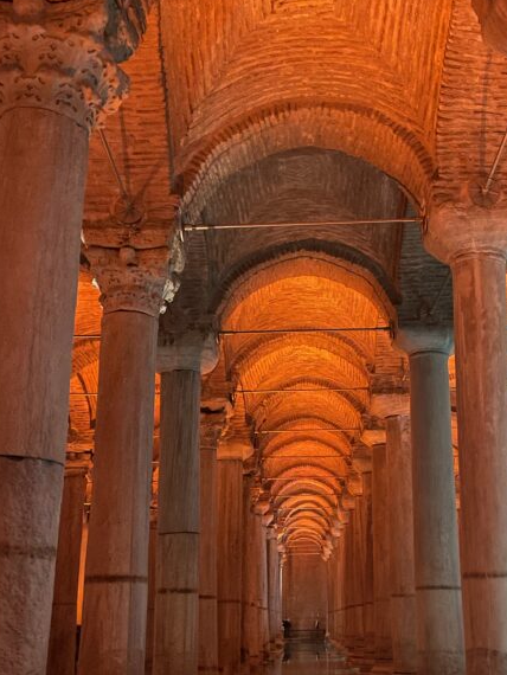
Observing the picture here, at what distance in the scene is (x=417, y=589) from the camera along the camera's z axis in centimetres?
961

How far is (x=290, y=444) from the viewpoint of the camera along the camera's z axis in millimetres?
26410

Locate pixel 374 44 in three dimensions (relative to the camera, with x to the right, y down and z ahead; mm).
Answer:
(1188, -2840, 8570)

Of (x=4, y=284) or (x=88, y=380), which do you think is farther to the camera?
(x=88, y=380)

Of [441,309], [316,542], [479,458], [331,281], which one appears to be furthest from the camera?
[316,542]

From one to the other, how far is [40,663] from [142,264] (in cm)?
467

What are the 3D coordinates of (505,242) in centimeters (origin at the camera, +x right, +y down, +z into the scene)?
(228, -86, 780)

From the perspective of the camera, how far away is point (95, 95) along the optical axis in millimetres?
5128

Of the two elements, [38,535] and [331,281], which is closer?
[38,535]

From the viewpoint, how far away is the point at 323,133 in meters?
9.66

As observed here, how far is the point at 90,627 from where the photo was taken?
23.1 feet

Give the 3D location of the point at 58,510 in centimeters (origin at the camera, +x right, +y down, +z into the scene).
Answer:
(-93, 84, 420)

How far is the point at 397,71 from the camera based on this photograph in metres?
8.60

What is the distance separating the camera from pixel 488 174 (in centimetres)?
791

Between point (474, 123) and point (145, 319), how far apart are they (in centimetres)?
349

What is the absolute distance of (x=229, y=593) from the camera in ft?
50.6

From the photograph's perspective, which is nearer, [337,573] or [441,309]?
[441,309]

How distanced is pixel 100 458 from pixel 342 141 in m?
4.50

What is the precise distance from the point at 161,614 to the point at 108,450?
10.1ft

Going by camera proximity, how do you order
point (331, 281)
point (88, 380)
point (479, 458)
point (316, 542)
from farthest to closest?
1. point (316, 542)
2. point (88, 380)
3. point (331, 281)
4. point (479, 458)

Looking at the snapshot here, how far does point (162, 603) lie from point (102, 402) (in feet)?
10.1

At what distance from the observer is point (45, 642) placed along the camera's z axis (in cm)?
409

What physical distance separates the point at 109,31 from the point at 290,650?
97.0 ft
